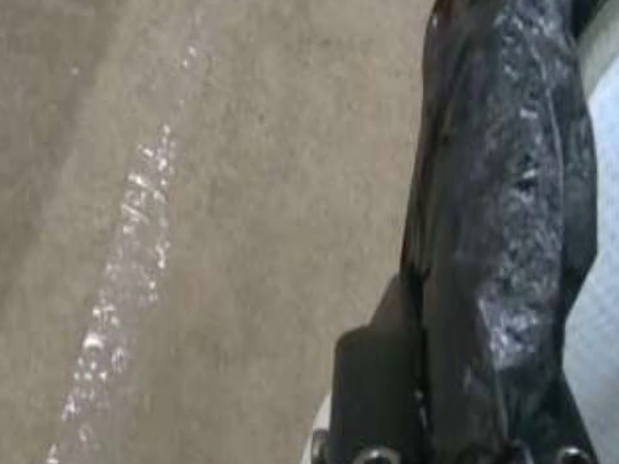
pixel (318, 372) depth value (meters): 0.57
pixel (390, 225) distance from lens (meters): 0.65
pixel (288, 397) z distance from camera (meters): 0.56
